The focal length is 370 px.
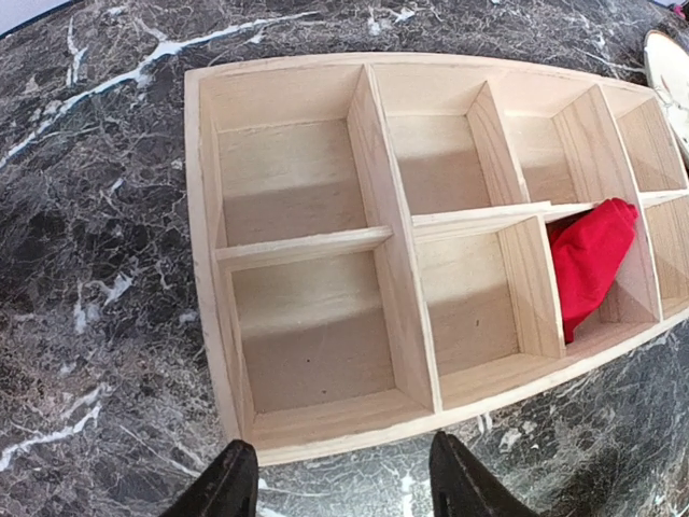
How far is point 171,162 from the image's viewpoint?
181mm

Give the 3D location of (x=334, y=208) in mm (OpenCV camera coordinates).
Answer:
(-1, -26, 187)

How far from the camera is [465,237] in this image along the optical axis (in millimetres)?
194

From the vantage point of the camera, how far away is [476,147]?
20.3cm

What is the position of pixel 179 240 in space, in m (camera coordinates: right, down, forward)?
(-0.079, -0.010, 0.177)

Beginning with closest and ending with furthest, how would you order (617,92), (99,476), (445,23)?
1. (99,476)
2. (617,92)
3. (445,23)

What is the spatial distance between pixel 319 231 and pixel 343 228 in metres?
0.013

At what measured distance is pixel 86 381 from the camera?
159 mm

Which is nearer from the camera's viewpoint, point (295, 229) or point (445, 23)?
point (295, 229)

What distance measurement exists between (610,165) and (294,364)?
215mm

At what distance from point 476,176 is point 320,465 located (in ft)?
0.594

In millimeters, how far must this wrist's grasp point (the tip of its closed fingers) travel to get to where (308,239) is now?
80

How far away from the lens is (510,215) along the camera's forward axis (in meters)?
0.152

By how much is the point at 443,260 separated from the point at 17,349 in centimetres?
24.8

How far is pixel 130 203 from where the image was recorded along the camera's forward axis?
17.5 centimetres

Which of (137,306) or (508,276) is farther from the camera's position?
(508,276)

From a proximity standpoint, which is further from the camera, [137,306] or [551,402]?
[551,402]

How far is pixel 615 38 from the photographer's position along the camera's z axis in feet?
0.851

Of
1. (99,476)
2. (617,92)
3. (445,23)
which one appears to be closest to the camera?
(99,476)

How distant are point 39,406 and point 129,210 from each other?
0.126 m

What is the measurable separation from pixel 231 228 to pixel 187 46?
0.125 m

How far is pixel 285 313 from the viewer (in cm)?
17.6

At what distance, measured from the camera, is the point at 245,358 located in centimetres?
17.0

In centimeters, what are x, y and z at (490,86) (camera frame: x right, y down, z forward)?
(8.2, -9.2, 16.9)

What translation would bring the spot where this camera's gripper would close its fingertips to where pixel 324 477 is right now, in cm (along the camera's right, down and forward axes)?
(-0.8, 6.1, 7.9)

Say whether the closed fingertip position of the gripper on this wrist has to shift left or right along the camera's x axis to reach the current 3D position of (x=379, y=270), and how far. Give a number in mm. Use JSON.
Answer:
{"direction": "right", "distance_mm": 19}

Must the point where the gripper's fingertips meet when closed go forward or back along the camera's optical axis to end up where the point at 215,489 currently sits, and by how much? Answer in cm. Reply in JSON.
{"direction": "back", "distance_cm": 2.8}
